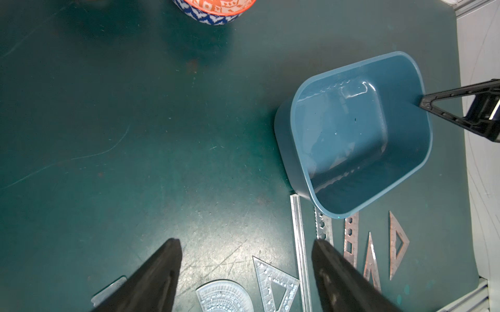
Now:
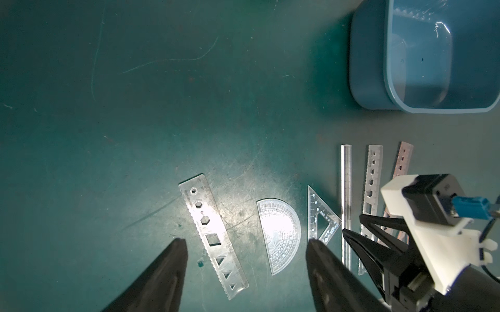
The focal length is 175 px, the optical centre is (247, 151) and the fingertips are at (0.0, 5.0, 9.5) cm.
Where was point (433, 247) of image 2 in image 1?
out of view
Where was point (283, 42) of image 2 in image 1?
[207, 115]
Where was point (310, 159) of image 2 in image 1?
[253, 225]
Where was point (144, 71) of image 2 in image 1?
[38, 178]
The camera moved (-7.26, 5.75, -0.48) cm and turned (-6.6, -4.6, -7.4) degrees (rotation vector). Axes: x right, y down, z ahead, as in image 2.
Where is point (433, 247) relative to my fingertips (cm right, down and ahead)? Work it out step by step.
Match in image 1: out of view, so can't triangulate
Depth: about 14.9 cm
Right of the camera: about 15.8 cm
Down from the camera: about 7.7 cm
From the fingertips = (right, down, depth) - fingertips = (15.8, 7.7, 14.9) - (0.0, 5.0, 9.5) = (15.8, 2.7, 5.4) cm
Would closing now pinch that exact spot? no
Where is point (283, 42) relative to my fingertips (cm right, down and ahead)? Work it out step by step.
Match in image 1: (207, 115)
Lens distortion: small
With the camera's turn undone = (207, 115) rotated by (6.6, 4.6, 7.4) degrees = (227, 90)
Disparity in x = 227 - 283 = -56 px
Pixels from centre = 227 - 247 = -20 px
Depth = (focal length * move right - pixels from centre * move ahead) / disparity = (175 * (-7.26) - (-20) * (-0.48)) / (-56) = (-1270.5 - 9.6) / (-56) = -1280.1 / (-56) = 22.9 cm
Right of the camera: about 4.8 cm
Down from the camera: about -13.4 cm
From the fingertips = (right, down, depth) - fingertips = (4.8, -13.4, 22.9) - (0.0, 5.0, 9.5) = (4.8, -18.4, 13.4) cm
Would closing now pinch that exact spot? no
